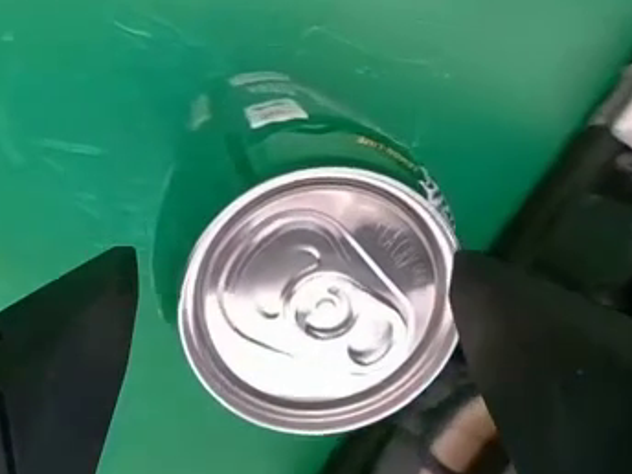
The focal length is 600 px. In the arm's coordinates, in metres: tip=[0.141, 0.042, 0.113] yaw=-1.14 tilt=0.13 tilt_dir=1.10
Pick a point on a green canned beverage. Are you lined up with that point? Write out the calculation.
Green canned beverage: at (318, 296)
Where the gripper would land: (300, 266)
Error right in the picture: about 0.004 m
Error up in the picture: about -0.006 m
Picture right, in the arm's axes = (cos(yaw), sin(yaw)) = (cos(-1.14), sin(-1.14)) = (0.418, -0.909)
Picture up, in the arm's axes = (-sin(yaw), cos(yaw)) = (0.909, 0.418)
Move = error right * picture right + error up * picture up = 0.004 * (0.418, -0.909) + (-0.006) * (0.909, 0.418) = (-0.004, -0.006) m
New position = tip + move = (0.141, 0.042) + (-0.004, -0.006) = (0.137, 0.036) m
Distance to move = sqrt((-0.004)^2 + (-0.006)^2) = 0.007 m
Lined up (within 0.02 m)? 0.007 < 0.02, so yes
